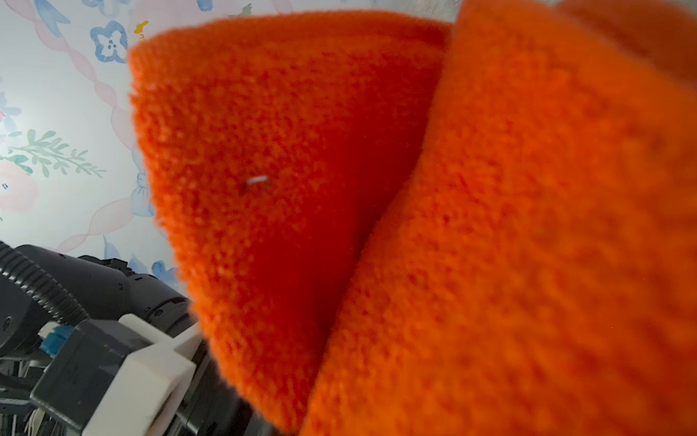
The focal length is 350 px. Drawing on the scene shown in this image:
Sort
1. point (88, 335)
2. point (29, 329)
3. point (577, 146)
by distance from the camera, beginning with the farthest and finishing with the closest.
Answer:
1. point (29, 329)
2. point (88, 335)
3. point (577, 146)

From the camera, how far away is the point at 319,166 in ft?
0.209

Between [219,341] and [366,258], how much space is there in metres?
0.030

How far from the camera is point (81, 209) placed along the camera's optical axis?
626 millimetres

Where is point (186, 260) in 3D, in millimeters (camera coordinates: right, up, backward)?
(-28, -7, -59)

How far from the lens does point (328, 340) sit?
0.068 m

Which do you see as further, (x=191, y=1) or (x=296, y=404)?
(x=191, y=1)

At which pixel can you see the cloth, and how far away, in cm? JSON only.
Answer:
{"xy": [497, 230], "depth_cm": 5.5}

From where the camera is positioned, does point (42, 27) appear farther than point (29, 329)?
Yes

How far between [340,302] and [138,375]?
10.5 cm

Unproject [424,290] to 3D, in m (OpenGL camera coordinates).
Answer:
(0.012, -0.011, -0.059)

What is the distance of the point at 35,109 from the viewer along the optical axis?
0.539m

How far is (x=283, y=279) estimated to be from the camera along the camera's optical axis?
63 millimetres

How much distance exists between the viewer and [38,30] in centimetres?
50.3

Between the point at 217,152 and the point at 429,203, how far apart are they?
0.123 feet

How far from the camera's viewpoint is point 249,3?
60.6cm

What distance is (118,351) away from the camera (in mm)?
131

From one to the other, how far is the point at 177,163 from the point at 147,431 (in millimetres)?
119
